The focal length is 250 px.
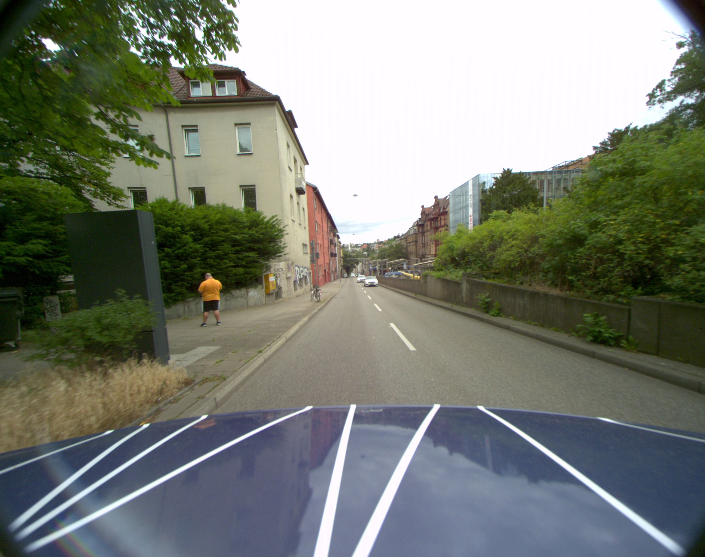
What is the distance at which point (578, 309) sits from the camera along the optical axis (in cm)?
505

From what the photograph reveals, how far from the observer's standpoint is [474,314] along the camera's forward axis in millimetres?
9099

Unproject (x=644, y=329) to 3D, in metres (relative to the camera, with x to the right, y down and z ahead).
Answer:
(4.57, 0.76, 3.89)

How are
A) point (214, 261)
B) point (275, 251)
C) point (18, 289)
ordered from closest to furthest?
point (18, 289), point (214, 261), point (275, 251)

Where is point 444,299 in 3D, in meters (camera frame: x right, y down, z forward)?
(4.56, 0.93, 12.46)

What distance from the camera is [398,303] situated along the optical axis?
15.1 metres

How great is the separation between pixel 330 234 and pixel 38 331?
47.2m

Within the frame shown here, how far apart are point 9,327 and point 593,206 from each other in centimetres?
1388

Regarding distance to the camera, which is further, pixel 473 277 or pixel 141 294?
pixel 473 277

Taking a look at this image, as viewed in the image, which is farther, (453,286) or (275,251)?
(275,251)

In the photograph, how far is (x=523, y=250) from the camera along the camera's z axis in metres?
7.37

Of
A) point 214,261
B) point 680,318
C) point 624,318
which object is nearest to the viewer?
point 680,318

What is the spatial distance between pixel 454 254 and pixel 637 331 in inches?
388

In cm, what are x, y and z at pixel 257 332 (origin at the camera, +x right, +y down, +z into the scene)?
(-280, 150, 722)

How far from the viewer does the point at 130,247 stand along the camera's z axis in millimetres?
3785

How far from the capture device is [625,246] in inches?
178

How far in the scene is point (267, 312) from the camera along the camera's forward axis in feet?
36.8

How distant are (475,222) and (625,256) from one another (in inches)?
1937

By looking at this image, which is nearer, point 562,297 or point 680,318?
point 680,318

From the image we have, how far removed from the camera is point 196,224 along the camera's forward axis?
8.66 meters

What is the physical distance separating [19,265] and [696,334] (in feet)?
40.3

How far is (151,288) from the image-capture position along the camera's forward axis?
159 inches

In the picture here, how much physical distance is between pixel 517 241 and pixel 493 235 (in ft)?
4.29
